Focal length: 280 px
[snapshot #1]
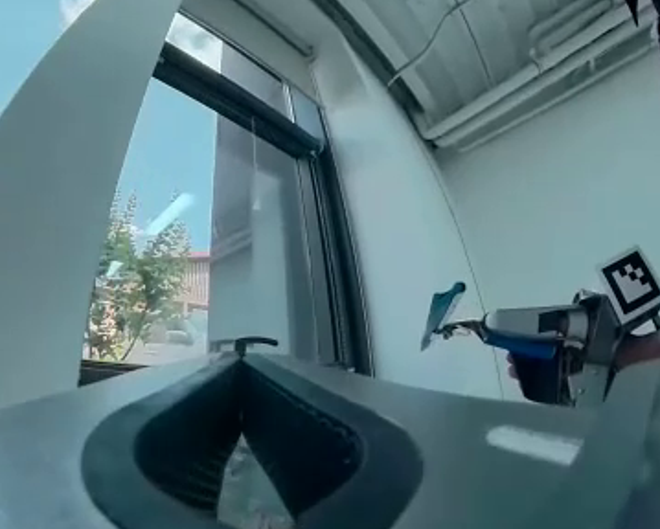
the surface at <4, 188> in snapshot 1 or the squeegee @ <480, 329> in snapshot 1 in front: the surface at <4, 188> in snapshot 1
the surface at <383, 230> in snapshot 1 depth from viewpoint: 879 mm
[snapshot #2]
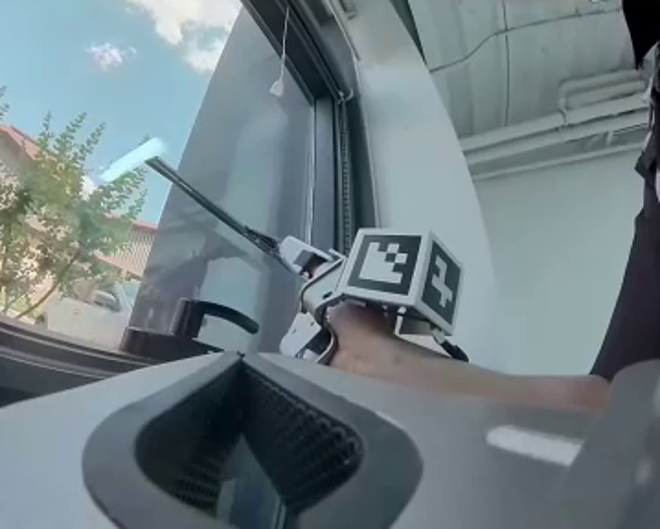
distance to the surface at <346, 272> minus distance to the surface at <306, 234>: -377 mm
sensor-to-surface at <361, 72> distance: 863 mm
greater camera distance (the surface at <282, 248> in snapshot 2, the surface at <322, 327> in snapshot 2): the surface at <282, 248> in snapshot 2
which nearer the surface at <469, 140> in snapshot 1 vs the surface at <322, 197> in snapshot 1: the surface at <322, 197> in snapshot 1
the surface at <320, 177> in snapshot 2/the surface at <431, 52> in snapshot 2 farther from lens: the surface at <431, 52> in snapshot 2
